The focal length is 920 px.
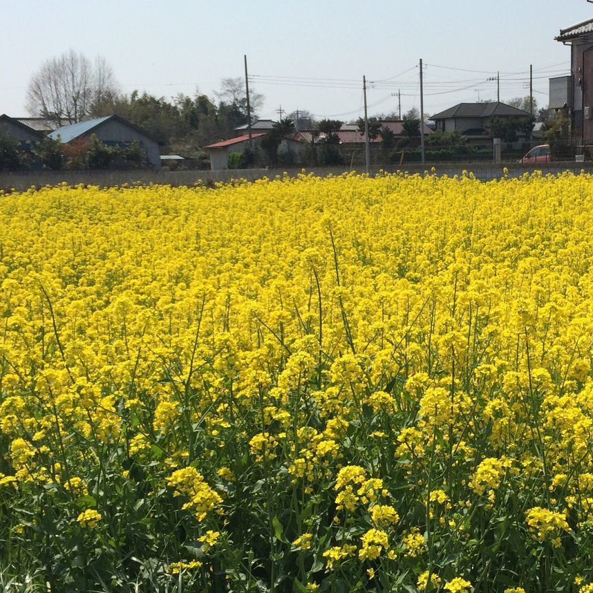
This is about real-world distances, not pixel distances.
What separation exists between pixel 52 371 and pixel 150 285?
435 centimetres

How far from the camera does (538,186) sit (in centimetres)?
1999

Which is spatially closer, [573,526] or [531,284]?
[573,526]

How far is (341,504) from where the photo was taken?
3.51 meters

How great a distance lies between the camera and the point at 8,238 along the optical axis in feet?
49.1

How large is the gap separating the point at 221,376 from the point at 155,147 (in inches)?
2524

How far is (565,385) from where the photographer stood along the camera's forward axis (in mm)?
4738

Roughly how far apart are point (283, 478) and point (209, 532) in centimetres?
49

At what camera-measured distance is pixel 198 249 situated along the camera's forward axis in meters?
13.4

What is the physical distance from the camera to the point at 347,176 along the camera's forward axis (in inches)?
1126

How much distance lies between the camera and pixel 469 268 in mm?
9348

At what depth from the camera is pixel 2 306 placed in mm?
7089

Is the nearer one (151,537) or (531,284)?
(151,537)

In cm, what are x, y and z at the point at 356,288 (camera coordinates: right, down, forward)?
(50, -7, 778)

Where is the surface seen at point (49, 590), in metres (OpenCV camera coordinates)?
(-1.03, 1.22, 3.78)

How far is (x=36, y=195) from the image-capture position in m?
25.4

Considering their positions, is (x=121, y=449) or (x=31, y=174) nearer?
(x=121, y=449)

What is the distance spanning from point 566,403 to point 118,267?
829 centimetres

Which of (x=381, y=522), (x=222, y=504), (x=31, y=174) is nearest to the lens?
(x=381, y=522)

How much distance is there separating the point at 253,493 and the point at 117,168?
140 ft

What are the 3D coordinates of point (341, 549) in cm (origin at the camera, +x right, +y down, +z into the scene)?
(16, 90, 326)

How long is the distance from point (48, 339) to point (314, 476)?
11.9 ft

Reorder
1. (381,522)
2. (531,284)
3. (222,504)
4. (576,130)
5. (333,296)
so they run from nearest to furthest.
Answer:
(381,522) < (222,504) < (333,296) < (531,284) < (576,130)
